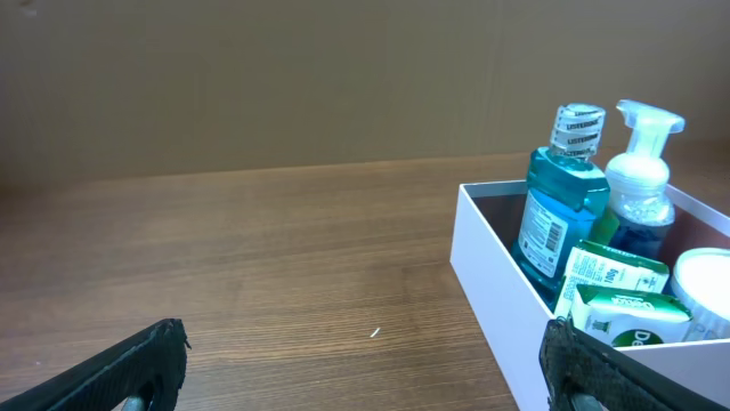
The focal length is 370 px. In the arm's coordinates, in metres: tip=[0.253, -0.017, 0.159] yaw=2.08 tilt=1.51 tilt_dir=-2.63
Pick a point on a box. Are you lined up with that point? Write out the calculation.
Box: pixel (692, 363)
Going straight down, the gripper lands: below the image
Gap right in the image: about 0.175 m
Gap up in the image: about 0.064 m
Image right, in the arm's axes = (cos(yaw), sin(yaw)) = (cos(2.08), sin(2.08)) = (-0.487, 0.873)
Image up, in the arm's axes = (-sin(yaw), cos(yaw)) = (-0.873, -0.487)
Move = gap right * image right + gap up * image up = 0.175 * (-0.487, 0.873) + 0.064 * (-0.873, -0.487) = (-0.141, 0.122) m
New position = tip + move = (0.253, -0.017) + (-0.141, 0.122) = (0.112, 0.105) m
Distance to move = sqrt((-0.141)^2 + 0.122^2) = 0.186 m
Lined up (within 0.02 m)? 0.186 >= 0.02, so no
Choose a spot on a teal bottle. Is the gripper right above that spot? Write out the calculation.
Teal bottle: pixel (568, 190)
Going straight down, the gripper lands: below the image
Gap right in the image: about 0.149 m
Gap up in the image: about 0.175 m
Image right, in the arm's axes = (cos(yaw), sin(yaw)) = (cos(2.08), sin(2.08)) = (-0.487, 0.873)
Image up, in the arm's axes = (-sin(yaw), cos(yaw)) = (-0.873, -0.487)
Move = gap right * image right + gap up * image up = 0.149 * (-0.487, 0.873) + 0.175 * (-0.873, -0.487) = (-0.225, 0.045) m
New position = tip + move = (0.253, -0.017) + (-0.225, 0.045) = (0.028, 0.028) m
Distance to move = sqrt((-0.225)^2 + 0.045^2) = 0.229 m
Lined up (within 0.02 m)? 0.229 >= 0.02, so no
